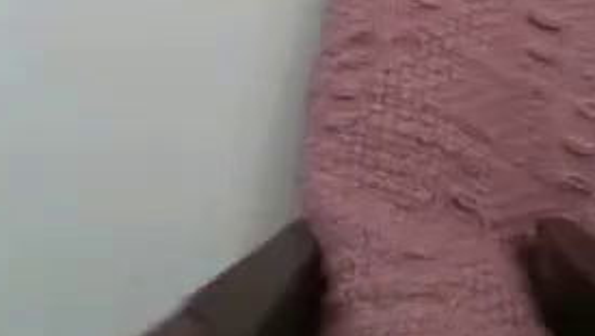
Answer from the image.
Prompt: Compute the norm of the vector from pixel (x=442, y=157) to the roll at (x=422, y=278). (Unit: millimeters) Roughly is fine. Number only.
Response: 20

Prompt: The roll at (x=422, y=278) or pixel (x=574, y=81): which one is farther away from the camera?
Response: pixel (x=574, y=81)

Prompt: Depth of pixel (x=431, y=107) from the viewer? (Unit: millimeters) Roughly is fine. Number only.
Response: 107

